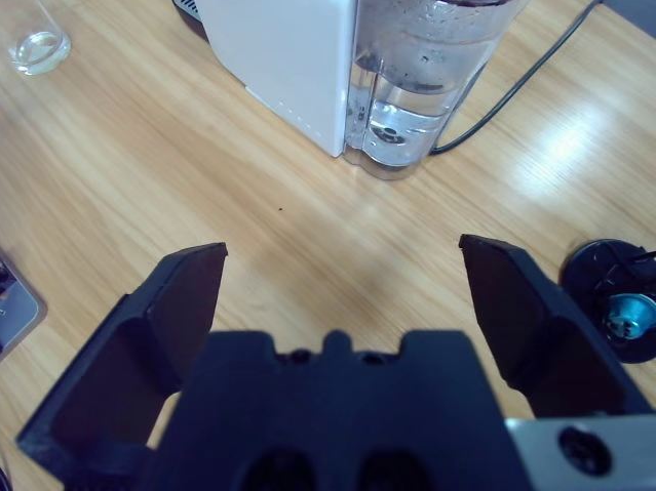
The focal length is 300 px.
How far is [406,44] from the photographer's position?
16.9 cm

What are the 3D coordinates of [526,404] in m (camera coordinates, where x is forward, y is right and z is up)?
(0.220, 0.150, -0.121)

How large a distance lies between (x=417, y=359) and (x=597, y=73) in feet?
1.544

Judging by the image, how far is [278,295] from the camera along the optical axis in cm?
26.1

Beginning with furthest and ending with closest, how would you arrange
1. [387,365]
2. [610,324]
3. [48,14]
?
[48,14] > [610,324] > [387,365]

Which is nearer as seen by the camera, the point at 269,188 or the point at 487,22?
the point at 487,22

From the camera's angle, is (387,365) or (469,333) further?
(469,333)

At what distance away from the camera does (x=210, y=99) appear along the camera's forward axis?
0.323 metres

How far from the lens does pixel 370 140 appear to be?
259 mm

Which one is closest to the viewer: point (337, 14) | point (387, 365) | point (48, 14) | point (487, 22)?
point (387, 365)

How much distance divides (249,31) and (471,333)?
1.001 ft

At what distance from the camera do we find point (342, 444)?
4.1 centimetres

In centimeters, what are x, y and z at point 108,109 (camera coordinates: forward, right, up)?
(31.7, -22.3, 13.8)

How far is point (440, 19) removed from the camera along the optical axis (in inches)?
5.86

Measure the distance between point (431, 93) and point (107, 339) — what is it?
0.211 meters

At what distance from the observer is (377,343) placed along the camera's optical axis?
0.249 meters

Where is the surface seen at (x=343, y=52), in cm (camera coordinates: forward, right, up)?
(19.4, 1.0, 12.0)

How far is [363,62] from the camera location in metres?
0.197

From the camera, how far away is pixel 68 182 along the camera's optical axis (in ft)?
0.955

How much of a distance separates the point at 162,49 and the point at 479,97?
1.139 feet

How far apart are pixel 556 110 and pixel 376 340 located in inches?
12.44

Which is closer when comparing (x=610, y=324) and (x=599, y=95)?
(x=610, y=324)

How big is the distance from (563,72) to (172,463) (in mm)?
476
